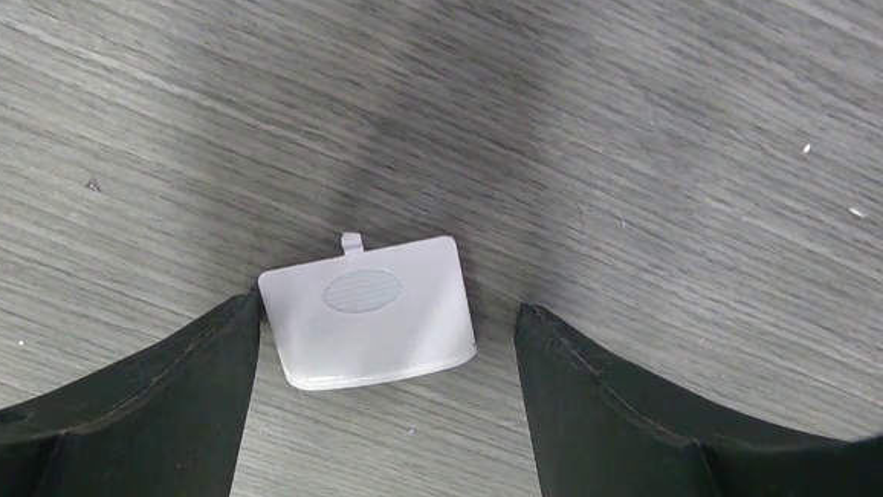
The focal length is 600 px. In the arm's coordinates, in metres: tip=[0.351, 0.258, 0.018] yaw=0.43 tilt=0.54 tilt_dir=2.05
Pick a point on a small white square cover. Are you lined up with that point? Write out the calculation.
Small white square cover: pixel (358, 317)
Spot straight below the gripper: (385, 312)
Offset right in the image: about -0.006 m
Offset up in the image: about 0.002 m
Image right, in the arm's axes = (cos(yaw), sin(yaw)) = (cos(0.43), sin(0.43)) = (0.909, 0.417)
Image up, in the arm's axes = (-sin(yaw), cos(yaw)) = (-0.417, 0.909)
Move = offset right * image right + offset up * image up = -0.006 * (0.909, 0.417) + 0.002 * (-0.417, 0.909) = (-0.006, -0.001) m
Target = tip + move = (0.351, 0.258) + (-0.006, -0.001) = (0.345, 0.257) m
Distance to move = sqrt((-0.006)^2 + (-0.001)^2) = 0.006 m
Lined up (within 0.02 m)? 0.006 < 0.02, so yes
